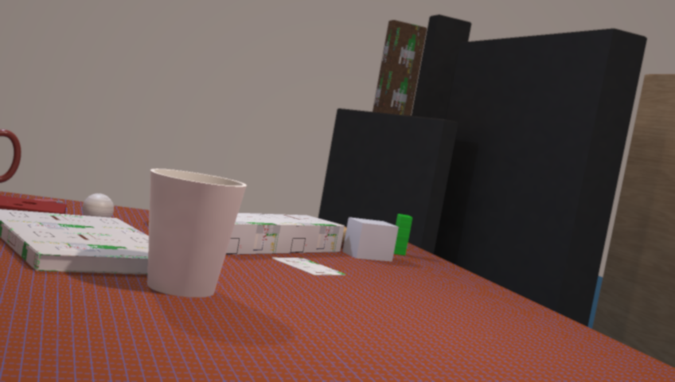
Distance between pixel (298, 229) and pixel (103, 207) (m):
0.257 metres
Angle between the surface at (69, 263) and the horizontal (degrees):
90°
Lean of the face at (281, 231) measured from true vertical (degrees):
0°
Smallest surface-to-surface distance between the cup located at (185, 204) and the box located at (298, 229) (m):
0.171 metres
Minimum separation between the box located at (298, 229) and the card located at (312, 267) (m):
0.022 metres
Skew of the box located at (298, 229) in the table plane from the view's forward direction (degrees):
38°
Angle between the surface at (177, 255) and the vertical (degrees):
7°
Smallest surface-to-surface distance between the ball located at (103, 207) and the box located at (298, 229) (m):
0.102 metres
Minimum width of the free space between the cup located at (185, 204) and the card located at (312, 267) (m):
0.187 metres
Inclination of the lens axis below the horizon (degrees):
5°
